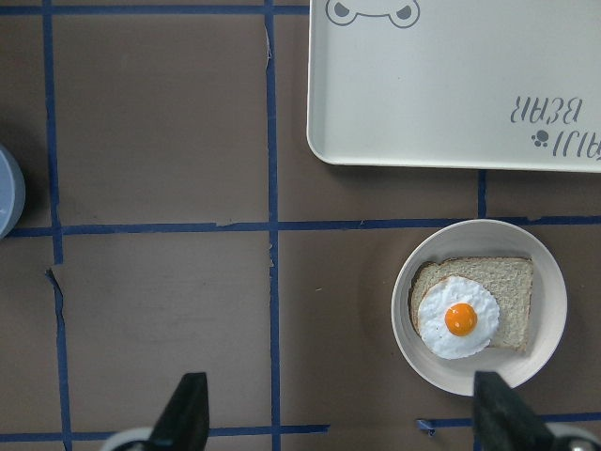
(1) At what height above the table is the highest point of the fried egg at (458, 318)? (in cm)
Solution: 3.5
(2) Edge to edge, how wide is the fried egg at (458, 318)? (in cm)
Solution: 9.1
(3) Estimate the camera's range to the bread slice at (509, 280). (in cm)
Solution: 49.2
